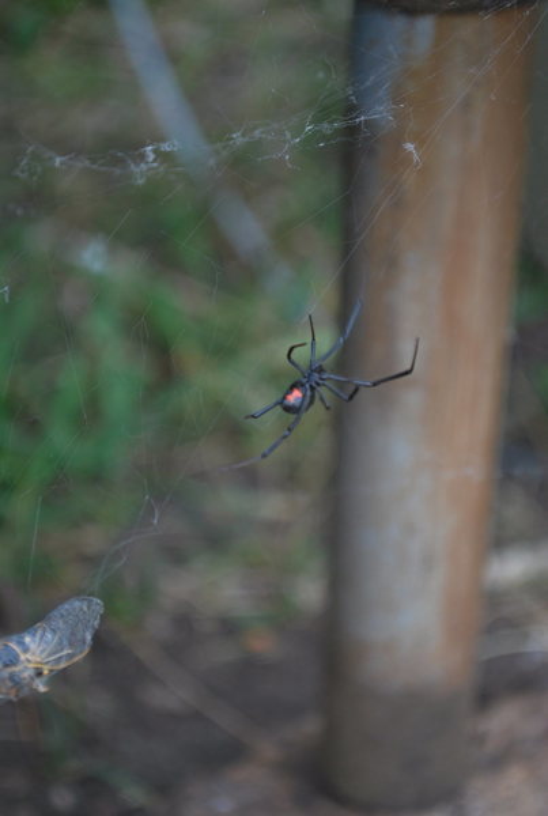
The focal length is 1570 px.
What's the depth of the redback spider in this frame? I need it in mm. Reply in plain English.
278 mm from the camera.
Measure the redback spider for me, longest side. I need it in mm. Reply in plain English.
Probably 40 mm.
